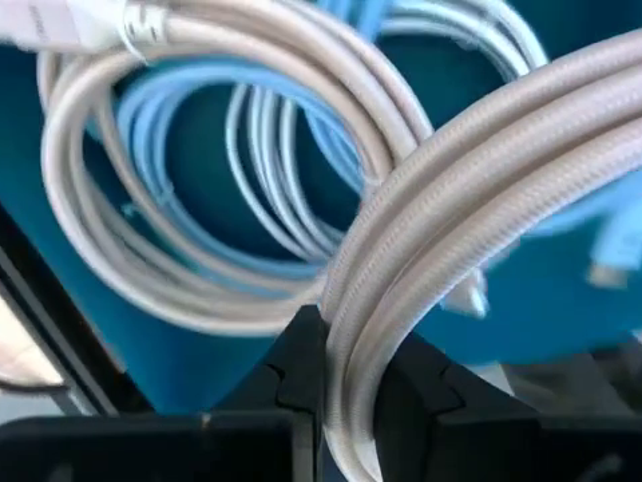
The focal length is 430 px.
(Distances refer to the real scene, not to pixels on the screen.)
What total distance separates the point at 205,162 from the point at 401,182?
135mm

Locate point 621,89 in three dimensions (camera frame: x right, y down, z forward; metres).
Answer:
(0.044, -0.022, 0.065)

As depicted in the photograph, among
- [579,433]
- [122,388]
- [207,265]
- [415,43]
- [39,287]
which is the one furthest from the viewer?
[122,388]

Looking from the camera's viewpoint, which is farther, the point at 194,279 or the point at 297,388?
the point at 194,279

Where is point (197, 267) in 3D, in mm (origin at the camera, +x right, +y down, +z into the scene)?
(-59, 12, 203)

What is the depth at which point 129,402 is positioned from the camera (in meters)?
0.262

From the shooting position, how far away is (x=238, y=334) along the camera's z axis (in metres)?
0.198

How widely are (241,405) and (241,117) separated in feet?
0.480

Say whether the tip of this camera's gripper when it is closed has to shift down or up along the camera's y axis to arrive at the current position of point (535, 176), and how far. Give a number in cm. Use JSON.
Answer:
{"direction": "up", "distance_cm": 3.0}

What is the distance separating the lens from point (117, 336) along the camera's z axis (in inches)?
8.25

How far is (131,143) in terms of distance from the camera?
172 millimetres

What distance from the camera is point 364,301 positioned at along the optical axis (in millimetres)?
82

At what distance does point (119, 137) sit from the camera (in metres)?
0.167

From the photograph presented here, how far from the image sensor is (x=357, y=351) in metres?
0.082

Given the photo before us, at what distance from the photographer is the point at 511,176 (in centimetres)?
7.1

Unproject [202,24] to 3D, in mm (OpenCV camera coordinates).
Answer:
(-34, -62, 124)

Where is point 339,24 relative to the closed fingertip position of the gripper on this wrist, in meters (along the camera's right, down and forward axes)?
(0.000, -0.081, 0.013)

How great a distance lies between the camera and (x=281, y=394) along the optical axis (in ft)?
0.206

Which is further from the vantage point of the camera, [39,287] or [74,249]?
[39,287]

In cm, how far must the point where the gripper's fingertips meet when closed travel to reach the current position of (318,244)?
9.3

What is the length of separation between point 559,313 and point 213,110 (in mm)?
183

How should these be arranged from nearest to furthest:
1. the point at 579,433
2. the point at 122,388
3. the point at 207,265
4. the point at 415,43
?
the point at 579,433
the point at 415,43
the point at 207,265
the point at 122,388

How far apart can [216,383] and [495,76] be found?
19.7 cm

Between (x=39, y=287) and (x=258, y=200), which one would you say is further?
(x=39, y=287)

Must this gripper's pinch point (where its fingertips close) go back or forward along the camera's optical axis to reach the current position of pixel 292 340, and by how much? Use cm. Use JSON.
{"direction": "back", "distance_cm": 2.6}

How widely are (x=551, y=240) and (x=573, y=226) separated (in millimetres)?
11
